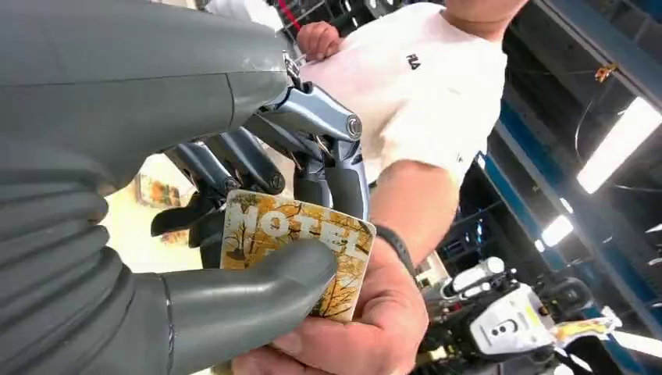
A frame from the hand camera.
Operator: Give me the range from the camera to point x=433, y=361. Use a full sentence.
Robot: Seen from the camera, point x=433, y=361 lies at a depth of 1.80 m.
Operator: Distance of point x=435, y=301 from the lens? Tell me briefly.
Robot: The image puts point x=435, y=301 at a depth of 1.84 m.
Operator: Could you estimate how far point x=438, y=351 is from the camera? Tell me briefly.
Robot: The z-distance from the camera to point x=438, y=351 is 1.81 m.
